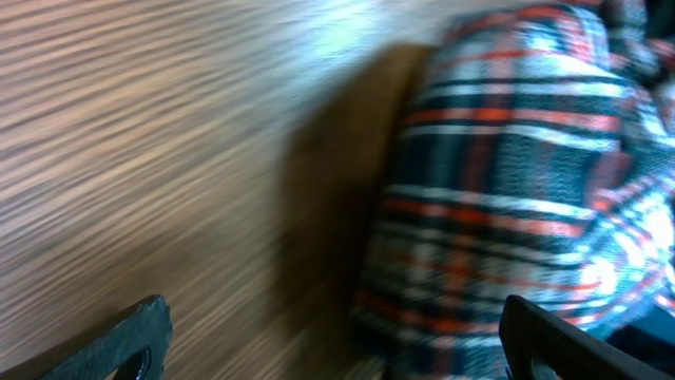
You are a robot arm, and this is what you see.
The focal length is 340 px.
<question>How far should the end effector advance along its axis to be level with the plaid cloth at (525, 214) (m)?</question>
<answer>0.021</answer>
<question>How far left or right should I steer the arm to line up with the plaid cloth (m)?</question>
<answer>right by 0.059</answer>
<question>Please tell me if, in the camera image, the end effector must shift up or down to be aimed at the plaid cloth.</question>
<answer>up</answer>
